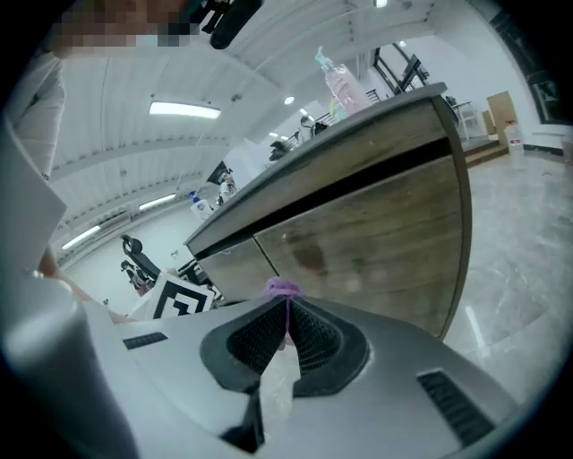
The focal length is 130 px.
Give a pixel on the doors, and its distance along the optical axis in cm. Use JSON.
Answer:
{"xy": [377, 234], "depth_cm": 18.5}

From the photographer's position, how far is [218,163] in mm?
3689

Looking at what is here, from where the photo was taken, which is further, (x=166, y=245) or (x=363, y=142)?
(x=166, y=245)

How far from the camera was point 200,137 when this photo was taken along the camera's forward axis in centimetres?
224.4

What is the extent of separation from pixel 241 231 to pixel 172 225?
17.879 feet

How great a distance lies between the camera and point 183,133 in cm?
196.4

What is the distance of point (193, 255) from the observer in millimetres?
488

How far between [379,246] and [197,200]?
64.3 cm

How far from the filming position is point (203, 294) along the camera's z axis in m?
0.135

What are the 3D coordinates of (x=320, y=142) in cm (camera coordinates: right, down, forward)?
(4.2, -11.3, 15.7)

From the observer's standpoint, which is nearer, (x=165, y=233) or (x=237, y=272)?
(x=237, y=272)

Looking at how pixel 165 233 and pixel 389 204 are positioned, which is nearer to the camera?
pixel 389 204

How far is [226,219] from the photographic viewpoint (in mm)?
305

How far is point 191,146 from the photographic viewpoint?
2.290 m

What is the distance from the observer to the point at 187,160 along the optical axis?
285.9 cm

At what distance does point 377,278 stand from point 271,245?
0.217 meters

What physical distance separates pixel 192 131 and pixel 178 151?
61.8 centimetres

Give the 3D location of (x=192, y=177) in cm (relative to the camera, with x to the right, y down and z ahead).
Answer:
(-306.4, -163.2, 367.7)
